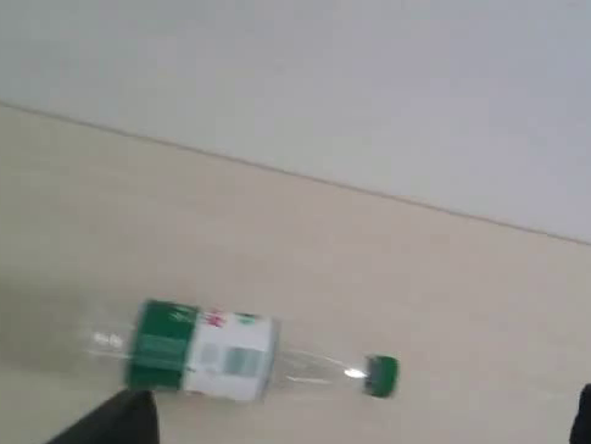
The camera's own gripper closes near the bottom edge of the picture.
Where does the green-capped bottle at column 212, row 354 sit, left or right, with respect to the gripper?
left

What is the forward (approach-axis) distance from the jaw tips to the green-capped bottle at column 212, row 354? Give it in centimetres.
25.8 cm

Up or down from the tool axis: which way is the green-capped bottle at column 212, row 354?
down

